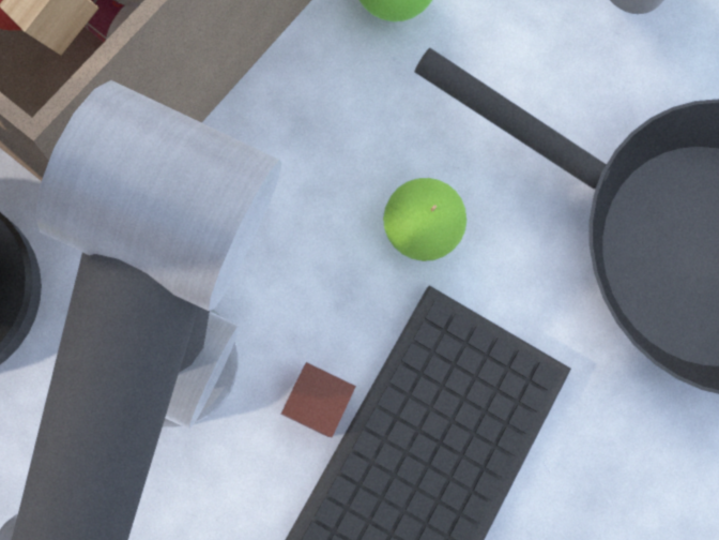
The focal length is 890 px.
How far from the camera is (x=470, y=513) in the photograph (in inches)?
26.36

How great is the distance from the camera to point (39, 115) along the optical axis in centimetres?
48.3

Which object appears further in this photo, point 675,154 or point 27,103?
point 675,154

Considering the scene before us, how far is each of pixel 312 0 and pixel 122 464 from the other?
18.25 inches

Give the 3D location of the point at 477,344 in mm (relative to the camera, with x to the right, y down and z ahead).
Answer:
(92, 58, 693)

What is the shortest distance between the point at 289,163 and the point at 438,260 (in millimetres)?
143

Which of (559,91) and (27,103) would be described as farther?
(559,91)

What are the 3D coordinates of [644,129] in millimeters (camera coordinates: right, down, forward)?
(228, -113, 714)

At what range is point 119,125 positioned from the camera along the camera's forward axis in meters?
0.362

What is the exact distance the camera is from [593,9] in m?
0.775

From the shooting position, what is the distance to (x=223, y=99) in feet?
2.376

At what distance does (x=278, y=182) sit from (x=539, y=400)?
0.267m

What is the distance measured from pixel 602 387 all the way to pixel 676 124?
0.223 metres

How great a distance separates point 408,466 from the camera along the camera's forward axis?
67.1 cm

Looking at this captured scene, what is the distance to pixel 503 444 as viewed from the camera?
0.682 meters

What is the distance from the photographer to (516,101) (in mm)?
752

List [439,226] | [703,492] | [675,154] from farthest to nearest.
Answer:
[675,154]
[703,492]
[439,226]

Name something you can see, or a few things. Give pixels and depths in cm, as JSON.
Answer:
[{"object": "block", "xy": [48, 6], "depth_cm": 52.2}, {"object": "pan", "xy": [682, 230], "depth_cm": 74.3}, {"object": "keyboard", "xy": [424, 458], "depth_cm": 67.3}]
